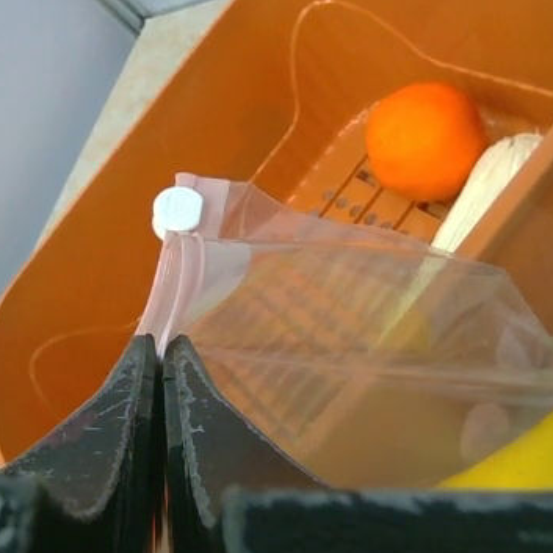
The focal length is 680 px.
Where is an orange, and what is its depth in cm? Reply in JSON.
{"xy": [426, 140], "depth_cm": 40.8}
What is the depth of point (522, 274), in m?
0.299
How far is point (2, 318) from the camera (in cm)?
47.7
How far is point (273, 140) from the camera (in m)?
0.527
